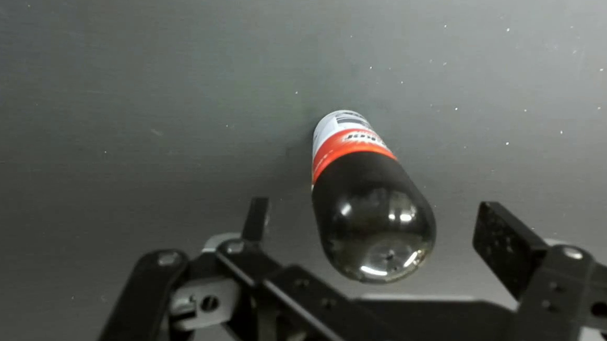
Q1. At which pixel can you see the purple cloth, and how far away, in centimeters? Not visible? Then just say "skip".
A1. skip

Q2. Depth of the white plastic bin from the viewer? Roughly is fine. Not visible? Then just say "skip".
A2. skip

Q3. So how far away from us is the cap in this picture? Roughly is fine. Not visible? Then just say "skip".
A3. 16 centimetres

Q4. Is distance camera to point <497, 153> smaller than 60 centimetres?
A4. yes

